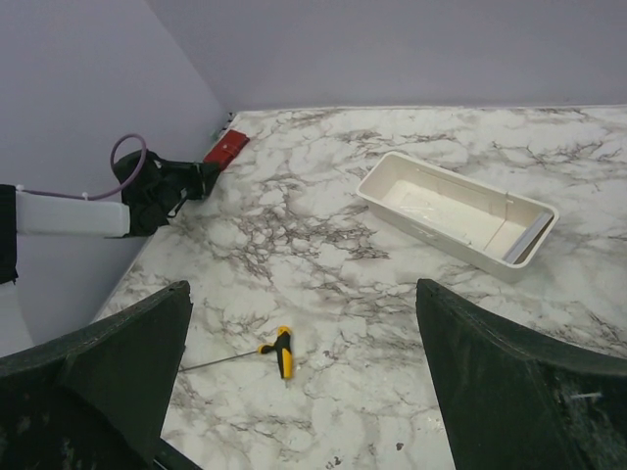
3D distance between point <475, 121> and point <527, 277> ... 31.0 centimeters
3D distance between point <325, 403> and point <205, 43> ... 79.6 centimeters
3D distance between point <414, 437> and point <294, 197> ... 46.2 centimeters
